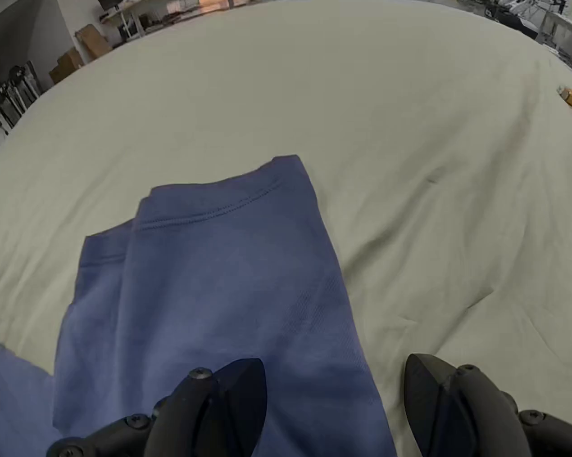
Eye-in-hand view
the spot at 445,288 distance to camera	105 millimeters
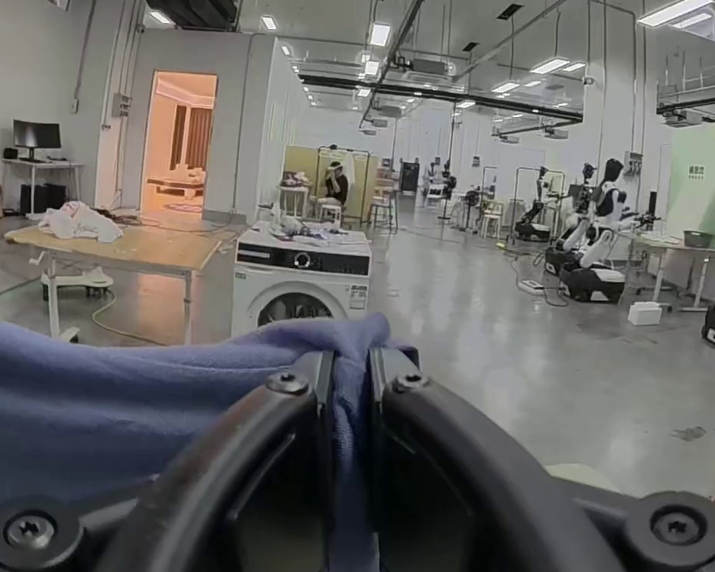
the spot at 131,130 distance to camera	6164 millimeters
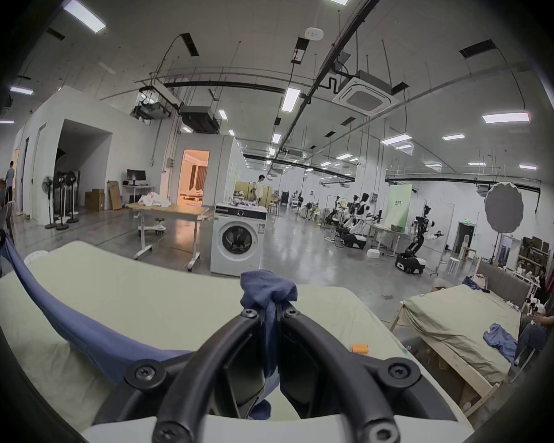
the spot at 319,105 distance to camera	6166 millimeters
